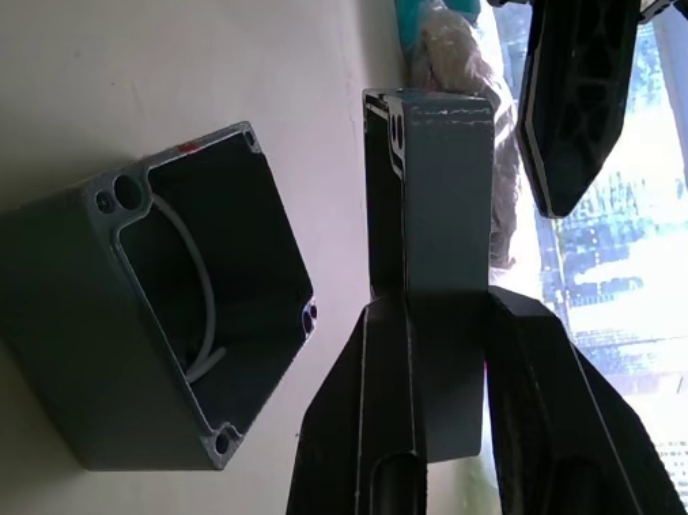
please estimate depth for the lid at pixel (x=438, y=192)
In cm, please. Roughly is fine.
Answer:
Looks like 9 centimetres.
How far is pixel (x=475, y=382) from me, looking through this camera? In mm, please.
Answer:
The depth is 99 millimetres.
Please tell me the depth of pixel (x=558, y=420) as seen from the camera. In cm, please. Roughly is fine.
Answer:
About 6 centimetres.
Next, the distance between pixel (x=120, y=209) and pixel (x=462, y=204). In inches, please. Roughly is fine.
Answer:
Close to 3 inches.
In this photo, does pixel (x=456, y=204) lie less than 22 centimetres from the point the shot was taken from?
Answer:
yes
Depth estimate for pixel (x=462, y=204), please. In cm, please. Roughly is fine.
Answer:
Roughly 9 centimetres.
